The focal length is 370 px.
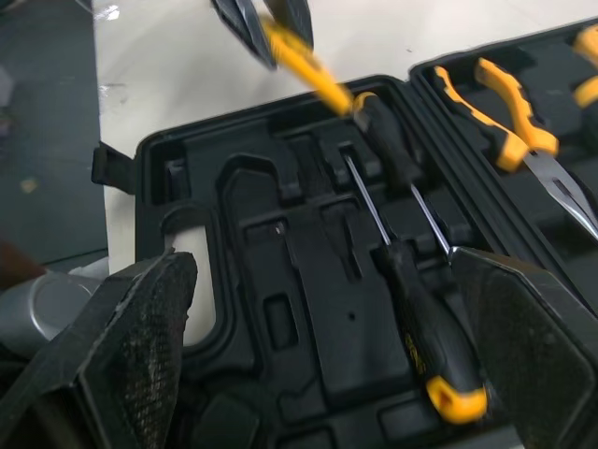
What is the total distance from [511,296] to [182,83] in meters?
0.334

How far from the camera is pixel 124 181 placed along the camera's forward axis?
22.3 cm

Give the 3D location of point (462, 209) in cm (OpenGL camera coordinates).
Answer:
(8.9, 1.0, -20.0)

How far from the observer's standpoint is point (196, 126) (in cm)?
25.1

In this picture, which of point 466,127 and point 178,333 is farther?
point 466,127

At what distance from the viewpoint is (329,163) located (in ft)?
0.754

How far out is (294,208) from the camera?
0.224 m

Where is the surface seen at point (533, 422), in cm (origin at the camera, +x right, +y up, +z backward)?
(4.3, -3.6, -6.7)

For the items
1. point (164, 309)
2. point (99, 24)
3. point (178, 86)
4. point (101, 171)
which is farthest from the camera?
point (99, 24)

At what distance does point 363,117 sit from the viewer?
0.240 meters

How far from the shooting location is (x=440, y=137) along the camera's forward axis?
0.225 meters

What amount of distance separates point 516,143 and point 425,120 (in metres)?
0.054

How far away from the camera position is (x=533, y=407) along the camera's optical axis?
6.6cm

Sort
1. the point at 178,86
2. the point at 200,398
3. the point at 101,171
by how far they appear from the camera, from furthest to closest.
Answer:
1. the point at 178,86
2. the point at 101,171
3. the point at 200,398

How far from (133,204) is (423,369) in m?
0.204

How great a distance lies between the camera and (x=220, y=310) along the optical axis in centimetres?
17.7

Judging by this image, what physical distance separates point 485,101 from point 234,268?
0.639 ft

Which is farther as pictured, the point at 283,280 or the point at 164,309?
the point at 283,280

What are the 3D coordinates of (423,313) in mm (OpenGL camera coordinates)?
(58, -40, -169)

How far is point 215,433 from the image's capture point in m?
0.157

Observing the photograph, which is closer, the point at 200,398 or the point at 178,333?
the point at 178,333

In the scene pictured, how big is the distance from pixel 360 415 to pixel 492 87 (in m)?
0.224

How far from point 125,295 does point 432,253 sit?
0.164 metres
